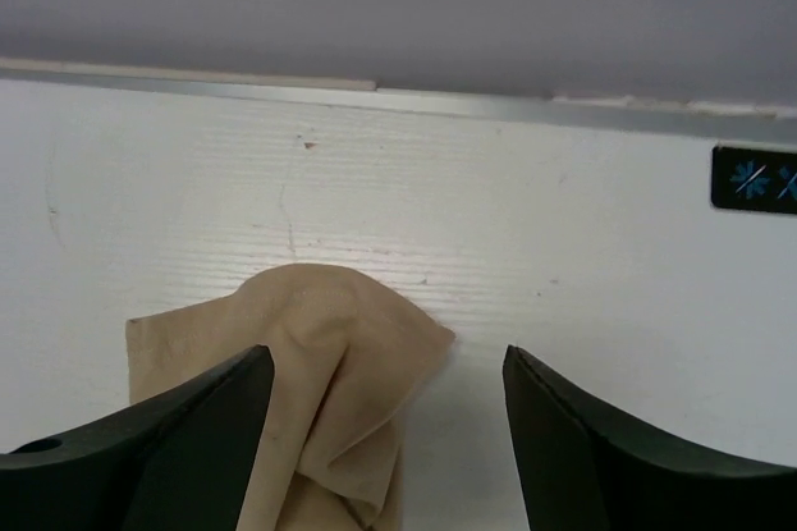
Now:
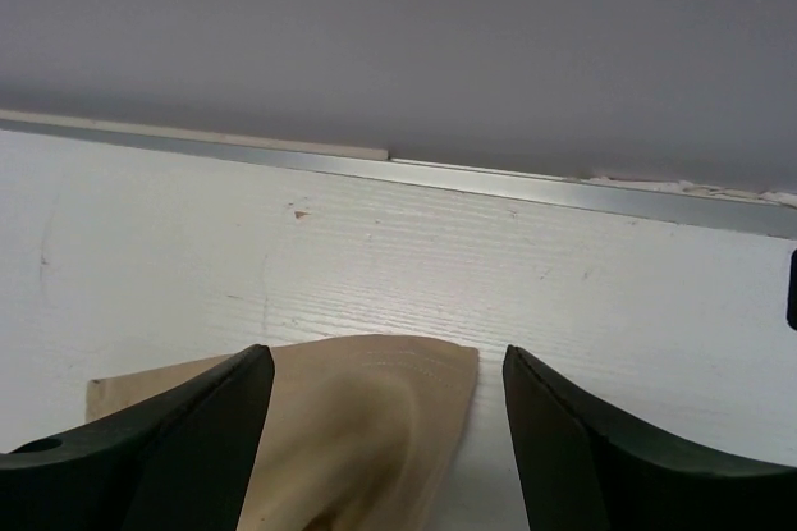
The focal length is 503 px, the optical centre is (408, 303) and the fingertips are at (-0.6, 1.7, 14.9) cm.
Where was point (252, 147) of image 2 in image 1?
[254, 84]
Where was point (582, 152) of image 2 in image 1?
[542, 75]
